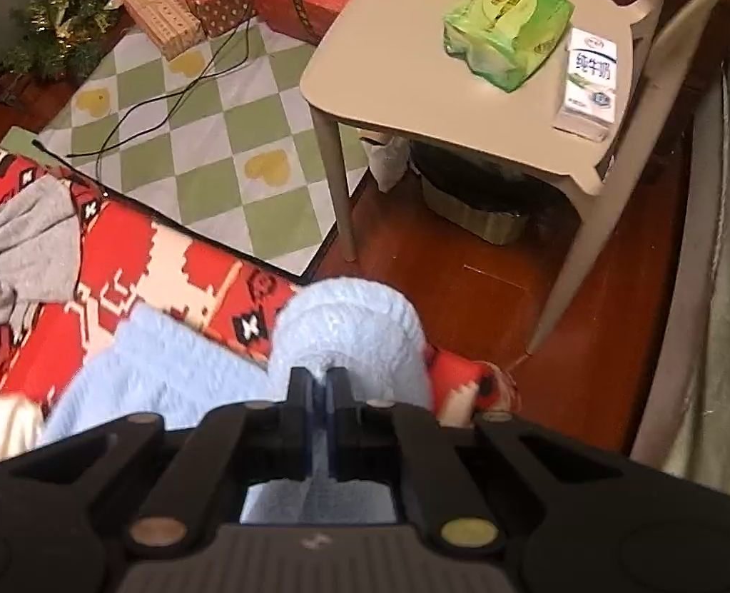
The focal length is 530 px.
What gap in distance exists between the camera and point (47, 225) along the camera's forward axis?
0.404 m

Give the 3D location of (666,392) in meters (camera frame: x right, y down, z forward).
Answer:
(0.420, 0.140, 0.638)

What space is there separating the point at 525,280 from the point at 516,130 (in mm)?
452

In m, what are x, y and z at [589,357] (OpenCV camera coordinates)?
(0.386, 0.109, 0.841)

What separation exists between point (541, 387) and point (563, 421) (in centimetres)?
7.0

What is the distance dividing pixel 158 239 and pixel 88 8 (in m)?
1.236

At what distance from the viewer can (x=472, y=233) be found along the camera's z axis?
93.6cm

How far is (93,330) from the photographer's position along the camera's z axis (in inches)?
14.93

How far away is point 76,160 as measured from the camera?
1066 mm

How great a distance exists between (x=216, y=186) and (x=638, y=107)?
84.4cm

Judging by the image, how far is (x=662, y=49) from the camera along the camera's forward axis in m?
0.267

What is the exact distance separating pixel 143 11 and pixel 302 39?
451mm

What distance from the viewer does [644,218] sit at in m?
0.908

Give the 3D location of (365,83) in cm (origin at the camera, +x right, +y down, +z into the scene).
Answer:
(0.2, -22.1, 51.7)

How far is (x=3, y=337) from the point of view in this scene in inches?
15.18

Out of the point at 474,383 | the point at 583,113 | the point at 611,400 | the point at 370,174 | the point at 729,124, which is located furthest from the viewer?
the point at 370,174

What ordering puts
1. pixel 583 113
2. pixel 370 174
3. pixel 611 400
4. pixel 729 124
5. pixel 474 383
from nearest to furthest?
pixel 474 383
pixel 583 113
pixel 729 124
pixel 611 400
pixel 370 174

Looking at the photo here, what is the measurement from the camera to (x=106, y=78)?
1.141 m

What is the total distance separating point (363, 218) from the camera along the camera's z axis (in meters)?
0.965

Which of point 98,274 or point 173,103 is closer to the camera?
point 98,274

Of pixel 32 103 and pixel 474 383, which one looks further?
pixel 32 103

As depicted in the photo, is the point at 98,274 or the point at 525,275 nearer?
the point at 98,274

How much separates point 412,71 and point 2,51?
4.625ft
